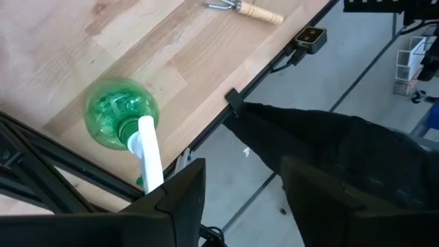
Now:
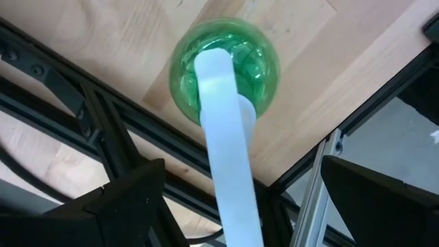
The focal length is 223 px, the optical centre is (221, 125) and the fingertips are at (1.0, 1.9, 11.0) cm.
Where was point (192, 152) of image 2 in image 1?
[87, 168]
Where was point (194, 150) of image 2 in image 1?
[88, 166]
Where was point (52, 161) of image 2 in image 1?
out of view
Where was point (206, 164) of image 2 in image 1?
[99, 177]
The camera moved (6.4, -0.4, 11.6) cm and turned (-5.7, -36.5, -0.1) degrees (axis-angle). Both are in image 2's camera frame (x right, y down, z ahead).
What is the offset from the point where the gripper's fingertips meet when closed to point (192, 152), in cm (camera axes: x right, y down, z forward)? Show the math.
Match in image 1: (87, 168)
Lens distortion: small
Without the rotation = (87, 168) rotated by (5.7, 36.5, 0.1) degrees = (243, 140)
Parallax in x = 243 − 192 = 51 px
Pixels from centre = 243 − 221 = 22 px
Depth = (focal length × move right − pixels from centre × move ahead) / parallax = (223 × 6.4 − 22 × 11.6) / 51 = (1427.2 − 255.2) / 51 = 1172 / 51 = 23.0 cm
Right of the camera = (x − centre x) × depth / focal length = (192 − 221) × 23.0 / 223 = -3.0 cm
Down from the camera = (y − centre y) × depth / focal length = (152 − 125) × 23.0 / 223 = 2.8 cm
From the fingertips = (right, down, depth) − fingertips = (-3.0, 2.8, 23.0) − (1.0, 1.9, 11.0) = (-4.0, 0.9, 12.0) cm
If I closed now, would that point be between the fingertips? no
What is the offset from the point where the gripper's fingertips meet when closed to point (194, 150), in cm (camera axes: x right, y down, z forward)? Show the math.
Match in image 1: (88, 166)
Lens distortion: small
Without the rotation = (88, 166) rotated by (5.7, 36.5, 0.1) degrees = (244, 139)
Parallax in x = 244 − 194 = 50 px
Pixels from centre = 244 − 221 = 23 px
Depth = (focal length × move right − pixels from centre × move ahead) / parallax = (223 × 6.4 − 23 × 11.6) / 50 = (1427.2 − 266.8) / 50 = 1160.4 / 50 = 23.2 cm
Right of the camera = (x − centre x) × depth / focal length = (194 − 221) × 23.2 / 223 = -2.8 cm
Down from the camera = (y − centre y) × depth / focal length = (150 − 125) × 23.2 / 223 = 2.6 cm
From the fingertips = (right, down, depth) − fingertips = (-2.8, 2.6, 23.2) − (1.0, 1.9, 11.0) = (-3.8, 0.7, 12.2) cm
If I closed now, would that point be between the fingertips? no
